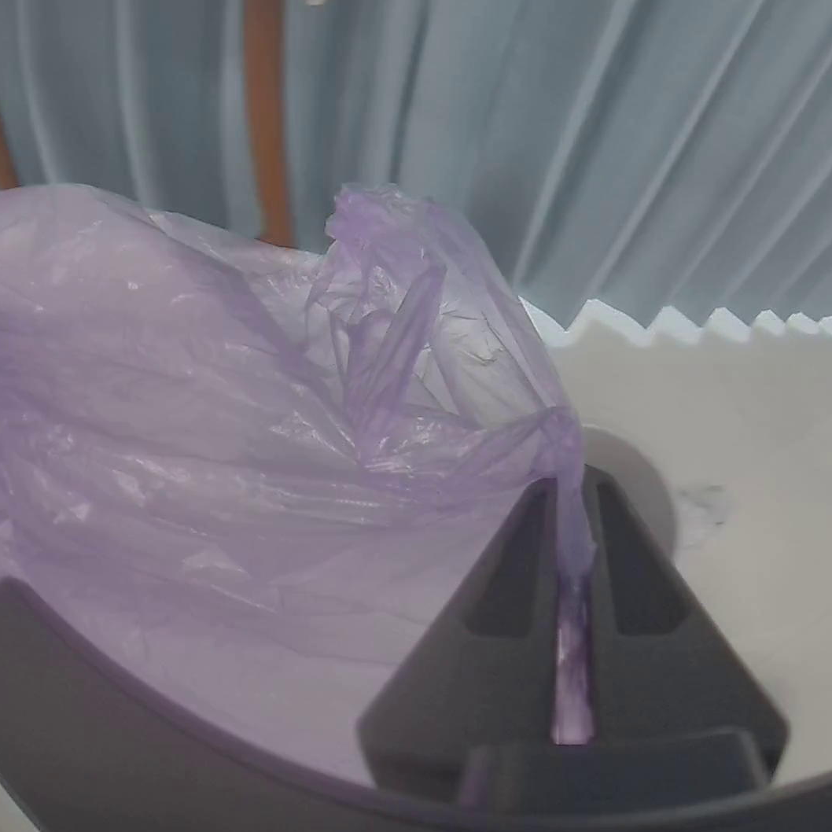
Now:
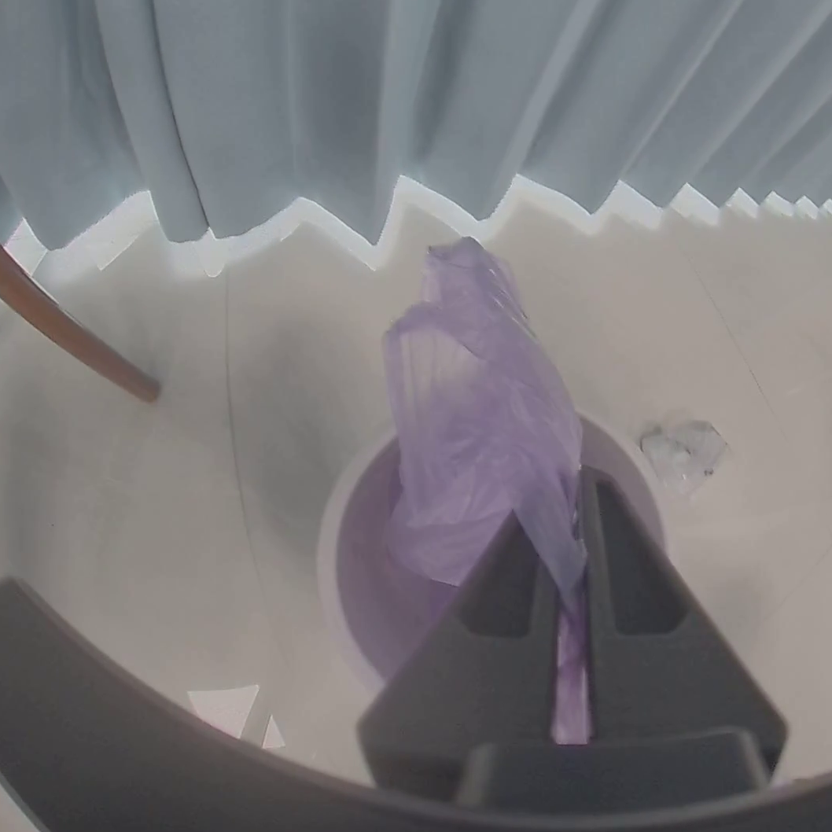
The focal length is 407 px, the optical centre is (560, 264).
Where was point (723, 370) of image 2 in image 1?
[741, 456]
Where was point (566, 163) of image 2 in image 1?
[627, 290]
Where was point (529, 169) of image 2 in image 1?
[602, 294]
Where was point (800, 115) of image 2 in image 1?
[810, 254]
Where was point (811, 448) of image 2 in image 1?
[817, 526]
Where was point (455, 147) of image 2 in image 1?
[553, 276]
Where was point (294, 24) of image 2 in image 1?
[465, 192]
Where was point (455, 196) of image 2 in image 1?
[547, 309]
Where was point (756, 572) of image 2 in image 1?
[760, 616]
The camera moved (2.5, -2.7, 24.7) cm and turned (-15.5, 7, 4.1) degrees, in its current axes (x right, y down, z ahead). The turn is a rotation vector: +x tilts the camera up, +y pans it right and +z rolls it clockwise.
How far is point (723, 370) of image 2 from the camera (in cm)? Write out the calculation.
Match in image 1: (741, 456)
Lens distortion: too large to triangulate
Depth ≈ 69.0 cm
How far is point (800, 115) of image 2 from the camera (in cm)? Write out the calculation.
Match in image 1: (810, 254)
Lens distortion: too large to triangulate
Depth ≈ 72.5 cm
